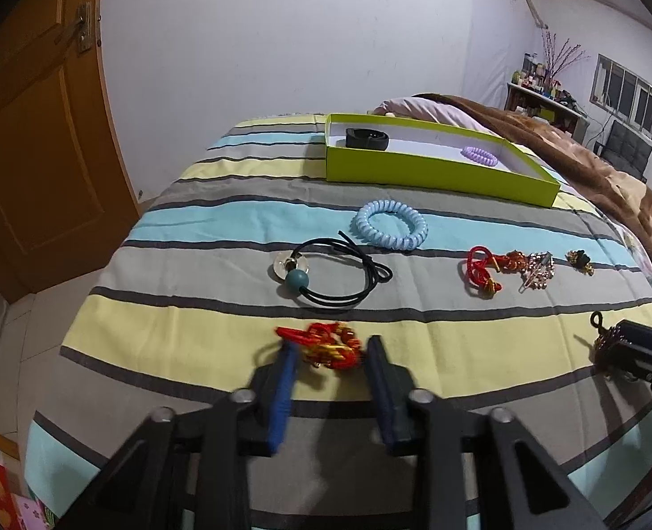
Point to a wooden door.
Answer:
(35, 144)

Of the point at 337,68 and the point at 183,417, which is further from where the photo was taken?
the point at 337,68

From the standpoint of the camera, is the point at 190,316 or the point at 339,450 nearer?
the point at 339,450

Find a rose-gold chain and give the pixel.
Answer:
[537,271]

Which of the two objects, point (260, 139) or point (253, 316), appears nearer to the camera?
point (253, 316)

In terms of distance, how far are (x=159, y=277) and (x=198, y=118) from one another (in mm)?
1149

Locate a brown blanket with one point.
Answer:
(600, 165)

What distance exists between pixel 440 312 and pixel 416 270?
3.4 centimetres

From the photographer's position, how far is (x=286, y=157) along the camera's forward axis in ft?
0.95

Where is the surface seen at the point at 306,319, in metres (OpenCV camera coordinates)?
(-0.010, 0.028, 0.138)

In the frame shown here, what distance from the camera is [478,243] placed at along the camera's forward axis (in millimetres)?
188

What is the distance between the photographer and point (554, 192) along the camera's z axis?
22.9 cm

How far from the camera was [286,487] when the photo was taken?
7.8 centimetres

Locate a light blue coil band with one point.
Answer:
(390, 230)

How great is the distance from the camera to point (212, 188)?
0.23 meters

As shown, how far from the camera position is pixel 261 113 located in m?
1.10

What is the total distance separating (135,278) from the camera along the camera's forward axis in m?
0.15

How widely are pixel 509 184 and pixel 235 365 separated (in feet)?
0.95

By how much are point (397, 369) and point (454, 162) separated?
206 millimetres

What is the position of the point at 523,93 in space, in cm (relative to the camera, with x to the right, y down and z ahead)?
(170.2, -150.5, 156.1)

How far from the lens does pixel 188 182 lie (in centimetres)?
24.7

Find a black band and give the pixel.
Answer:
[366, 139]

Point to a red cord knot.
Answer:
[483,269]
